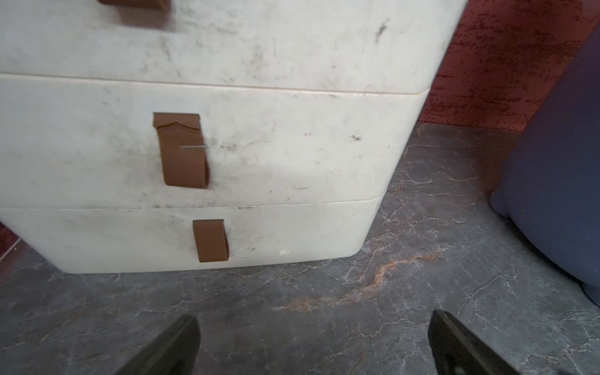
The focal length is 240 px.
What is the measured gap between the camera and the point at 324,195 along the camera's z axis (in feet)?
0.556

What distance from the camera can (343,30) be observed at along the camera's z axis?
10.2 cm

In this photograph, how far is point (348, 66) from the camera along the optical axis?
0.366 feet

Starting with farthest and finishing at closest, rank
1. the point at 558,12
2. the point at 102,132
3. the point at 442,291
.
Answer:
the point at 558,12 → the point at 442,291 → the point at 102,132

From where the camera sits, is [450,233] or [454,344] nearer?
[454,344]

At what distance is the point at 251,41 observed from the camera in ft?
0.334

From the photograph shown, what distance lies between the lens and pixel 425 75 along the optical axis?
119mm

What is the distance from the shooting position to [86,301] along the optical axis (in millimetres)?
190

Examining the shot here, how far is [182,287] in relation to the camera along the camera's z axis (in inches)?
7.93

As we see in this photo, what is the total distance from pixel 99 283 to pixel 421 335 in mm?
257

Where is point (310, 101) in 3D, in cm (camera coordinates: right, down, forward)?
(0.6, -4.0, 12.1)

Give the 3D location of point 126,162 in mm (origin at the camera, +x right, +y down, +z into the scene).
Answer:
(-92, -12, 136)

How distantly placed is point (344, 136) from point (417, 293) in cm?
15.7

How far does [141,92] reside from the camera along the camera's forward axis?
0.366ft

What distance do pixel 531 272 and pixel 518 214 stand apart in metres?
0.056

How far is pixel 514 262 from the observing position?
0.771 ft

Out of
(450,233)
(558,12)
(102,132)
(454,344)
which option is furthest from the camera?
(558,12)

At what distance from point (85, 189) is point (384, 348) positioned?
0.220 meters

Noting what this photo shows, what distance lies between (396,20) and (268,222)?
0.453 feet

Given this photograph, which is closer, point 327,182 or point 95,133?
point 95,133

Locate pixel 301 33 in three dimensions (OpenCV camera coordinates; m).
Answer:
(0.001, -0.060, 0.101)

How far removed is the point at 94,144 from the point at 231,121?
0.069 metres

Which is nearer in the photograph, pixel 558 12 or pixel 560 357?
pixel 560 357
